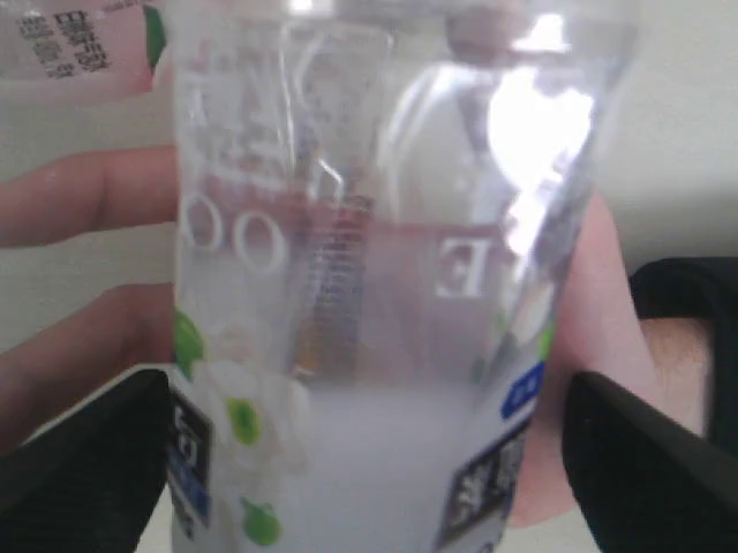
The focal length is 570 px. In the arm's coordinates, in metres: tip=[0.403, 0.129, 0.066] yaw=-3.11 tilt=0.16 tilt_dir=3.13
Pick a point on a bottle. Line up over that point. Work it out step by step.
Bottle: at (70, 52)
Going straight down, the gripper lands at: (325, 263)
Gap right in the picture ≈ -0.056 m
Gap up in the picture ≈ 0.068 m
Picture right, in the arm's axes = (cos(yaw), sin(yaw)) = (cos(-3.11), sin(-3.11)) = (-1.000, -0.032)
Picture up, in the arm's axes = (-sin(yaw), cos(yaw)) = (0.032, -1.000)
Move = gap right × picture right + gap up × picture up = -0.056 × (-1.000, -0.032) + 0.068 × (0.032, -1.000) = (0.058, -0.066) m
Target = tip + move = (0.403, 0.129) + (0.058, -0.066) = (0.461, 0.063) m
Length of the move = √(0.058² + (-0.066)²) = 0.088 m
Lined up before the move (within 0.02 m)? 0.088 ≥ 0.02, so no
